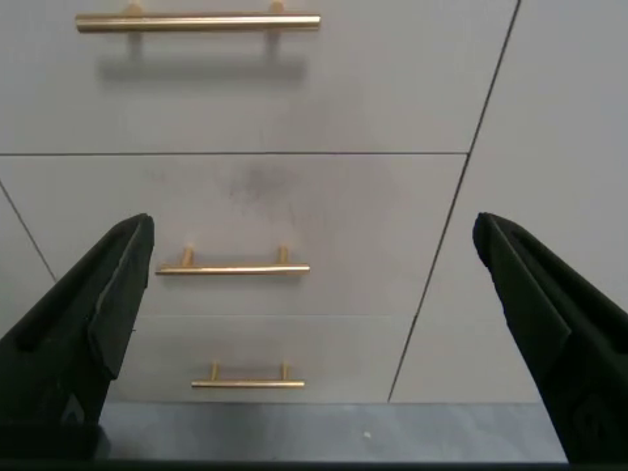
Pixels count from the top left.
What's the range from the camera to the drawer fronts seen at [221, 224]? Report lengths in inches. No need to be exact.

About 16 inches from the camera.

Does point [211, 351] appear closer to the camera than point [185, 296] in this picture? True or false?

false

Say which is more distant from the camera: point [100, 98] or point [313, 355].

Point [313, 355] is the more distant one.

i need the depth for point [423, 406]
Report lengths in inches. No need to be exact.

Point [423, 406] sits about 30 inches away.

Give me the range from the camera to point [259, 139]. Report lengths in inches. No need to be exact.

The depth is 13 inches.

